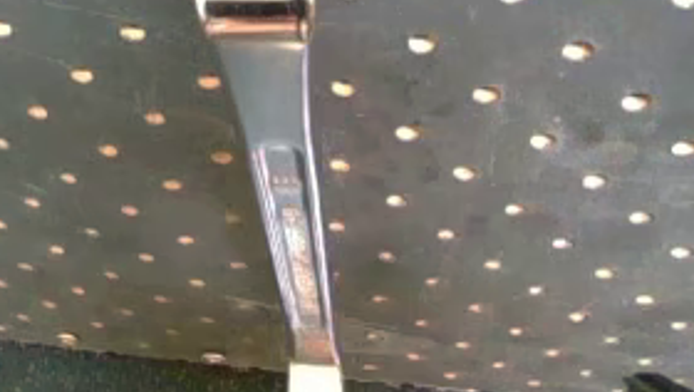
Q: Can you estimate how far pixel [412, 194] is from pixel [417, 308] in m?
A: 0.059 m
Q: Can you estimate how far pixel [117, 137] is from pixel [685, 75] in m?
A: 0.109 m
Q: Can you estimate how far pixel [135, 291] is from pixel [685, 137] in m?
A: 0.153 m
